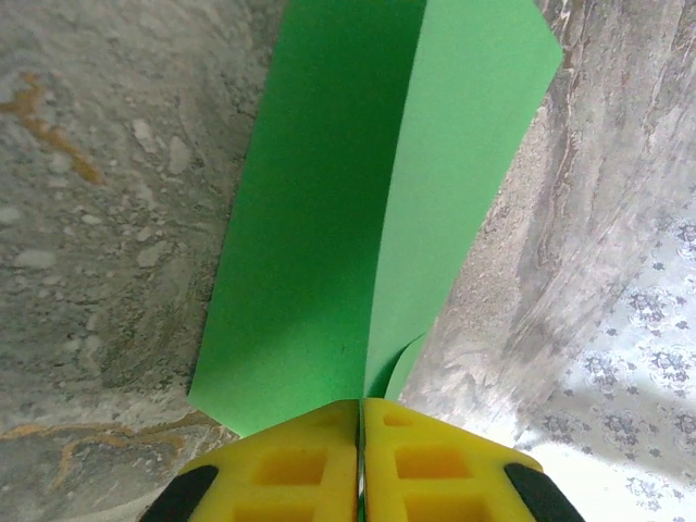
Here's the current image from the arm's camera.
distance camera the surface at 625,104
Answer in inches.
Around 7.5 in.
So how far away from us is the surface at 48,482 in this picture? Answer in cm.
Around 7.9 cm.
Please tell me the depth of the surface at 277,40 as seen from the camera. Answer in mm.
Around 66 mm.
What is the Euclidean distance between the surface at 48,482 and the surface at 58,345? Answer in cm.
Around 3.3 cm.
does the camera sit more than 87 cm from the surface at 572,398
No.
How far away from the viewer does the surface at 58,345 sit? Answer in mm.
Around 67 mm.
